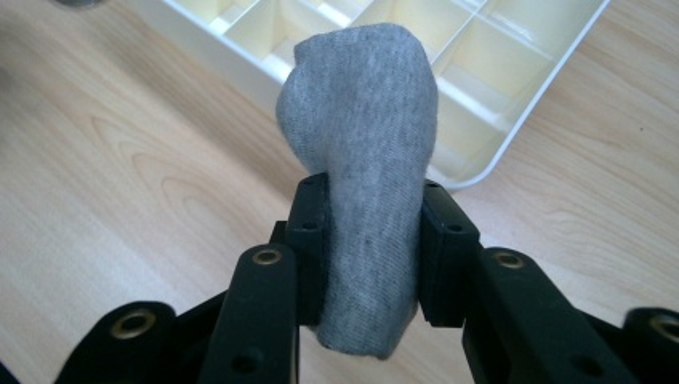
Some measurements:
Q1. Camera distance of the spot at pixel [40, 269] (centimetres)?
A1. 22.1

Q2. If I'm looking through this camera, how far away is the rolled grey sock located at [364, 151] (centimetres)?
A2. 8.7

Q3. What's the camera's distance to the spot at pixel [450, 24] (centimetres)?
A3. 24.4

Q4. Depth to the spot at pixel [591, 72], please. (in centimetres)
A4. 27.1

Q5. Under 9.4 cm from the camera, the spot at pixel [577, 234]? (Y/N)
A5. N

Q6. What's the camera's distance to the spot at pixel [175, 282] (centimetres)?
A6. 21.9

Q7. What's the z-distance of the spot at pixel [476, 285] from the camera (centimetres)?
A7. 7.2

Q8. How much distance lies between the spot at pixel [79, 15] and the rolled grey sock located at [364, 151], point to point (centimetres)?
A8. 31.8

